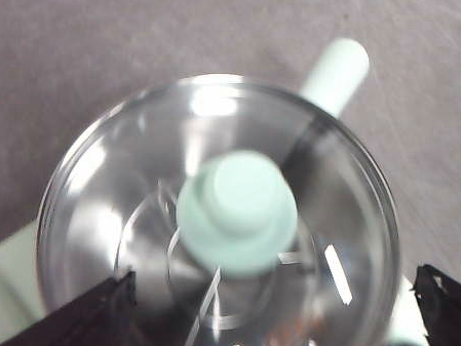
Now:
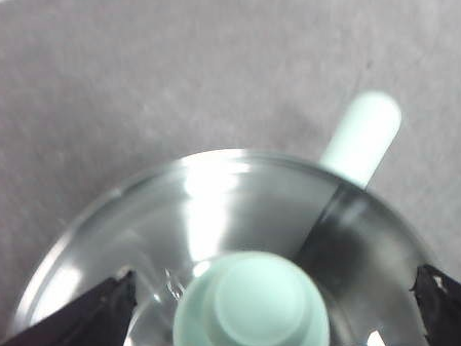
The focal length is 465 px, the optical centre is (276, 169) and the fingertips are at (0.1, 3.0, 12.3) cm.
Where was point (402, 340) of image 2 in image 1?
[354, 255]
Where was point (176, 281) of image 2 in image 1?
[167, 191]
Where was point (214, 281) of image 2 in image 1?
[211, 170]
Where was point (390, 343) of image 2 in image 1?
[343, 257]
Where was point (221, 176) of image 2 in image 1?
[213, 98]
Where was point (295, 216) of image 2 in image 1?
[273, 141]
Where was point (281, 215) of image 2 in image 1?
[262, 140]
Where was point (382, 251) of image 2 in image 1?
[348, 177]
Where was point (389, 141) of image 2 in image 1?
[357, 85]
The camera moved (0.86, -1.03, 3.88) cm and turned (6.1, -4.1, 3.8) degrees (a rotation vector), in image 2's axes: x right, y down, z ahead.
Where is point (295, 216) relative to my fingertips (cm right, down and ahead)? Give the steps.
In image 1: (273, 141)
Lens distortion: small
Corrected for the turn = (273, 141) rotated by (-6.1, 4.1, -3.8) degrees = (306, 190)
Disparity in y = 190 - 216 = -26 px
Pixels from centre = 190 - 169 = 21 px
Depth = (focal length · move down - pixels from centre · move ahead) / disparity = (465 · (-1.03) - 21 · 3.88) / (-26) = (-478.95 - 81.48) / (-26) = -560.43 / (-26) = 21.6 cm
Right of the camera = (x - centre x) · depth / focal length = (295 - 276) · 21.6 / 465 = 0.9 cm
Down from the camera = (y - centre y) · depth / focal length = (216 - 169) · 21.6 / 465 = 2.2 cm
Offset = (right, down, depth) - fingertips = (0.9, 2.2, 21.6) - (0.1, 3.0, 12.3) = (0.8, -0.8, 9.3) cm
Would the fingertips close on that exact spot? no
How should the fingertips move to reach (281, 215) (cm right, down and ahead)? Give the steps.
In image 1: (262, 140)
Lens distortion: small
Corrected for the turn = (262, 140) rotated by (-6.1, 4.1, -3.8) degrees = (295, 189)
Disparity in y = 189 - 215 = -26 px
Pixels from centre = 189 - 169 = 20 px
Depth = (focal length · move down - pixels from centre · move ahead) / disparity = (465 · (-1.03) - 20 · 3.88) / (-26) = (-478.95 - 77.6) / (-26) = -556.55 / (-26) = 21.4 cm
Right of the camera = (x - centre x) · depth / focal length = (281 - 276) · 21.4 / 465 = 0.2 cm
Down from the camera = (y - centre y) · depth / focal length = (215 - 169) · 21.4 / 465 = 2.1 cm
Offset = (right, down, depth) - fingertips = (0.2, 2.1, 21.4) - (0.1, 3.0, 12.3) = (0.1, -0.9, 9.1) cm
Would the fingertips close on that exact spot? no
